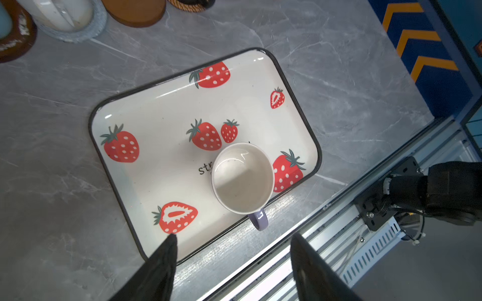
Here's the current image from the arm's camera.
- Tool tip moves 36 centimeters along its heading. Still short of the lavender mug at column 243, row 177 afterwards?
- nope
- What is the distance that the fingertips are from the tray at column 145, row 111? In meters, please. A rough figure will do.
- 0.27 meters
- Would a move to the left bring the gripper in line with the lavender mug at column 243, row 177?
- nope
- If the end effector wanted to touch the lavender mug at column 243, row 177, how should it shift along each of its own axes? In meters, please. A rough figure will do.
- right: 0.02 meters, down: 0.09 meters, forward: 0.19 meters
